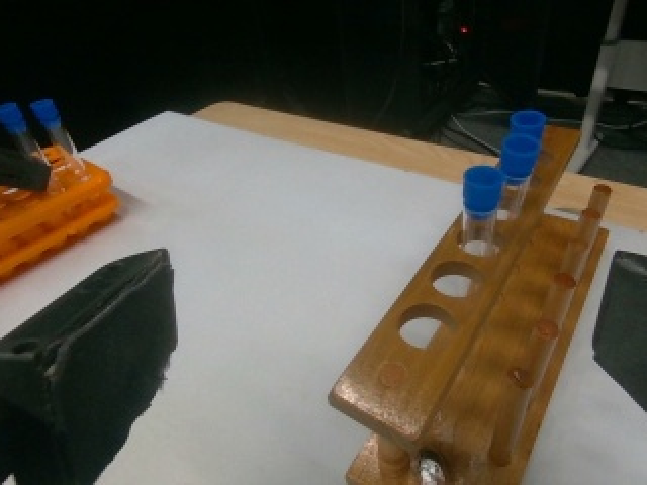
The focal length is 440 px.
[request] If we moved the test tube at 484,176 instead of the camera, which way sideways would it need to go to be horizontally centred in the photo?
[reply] left
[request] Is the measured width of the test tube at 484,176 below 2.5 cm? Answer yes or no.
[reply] yes
